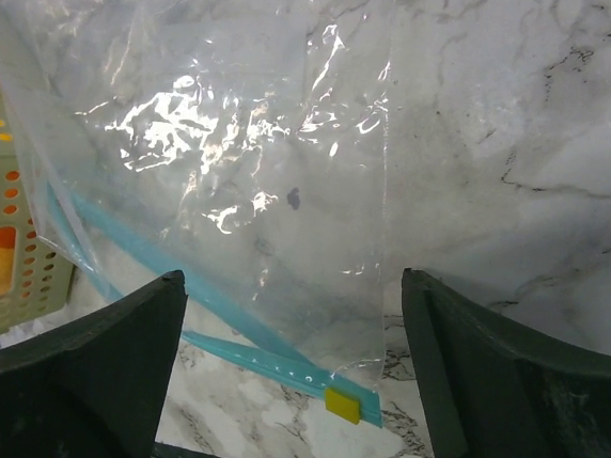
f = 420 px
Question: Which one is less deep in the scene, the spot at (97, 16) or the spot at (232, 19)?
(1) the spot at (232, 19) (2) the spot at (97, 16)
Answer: 1

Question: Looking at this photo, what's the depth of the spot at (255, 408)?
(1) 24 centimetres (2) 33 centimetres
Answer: 1

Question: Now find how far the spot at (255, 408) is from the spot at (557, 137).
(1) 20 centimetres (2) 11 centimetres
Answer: 1

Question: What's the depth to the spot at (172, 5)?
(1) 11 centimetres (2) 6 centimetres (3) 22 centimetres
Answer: 3

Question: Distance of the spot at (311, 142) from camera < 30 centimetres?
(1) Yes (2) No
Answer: 1

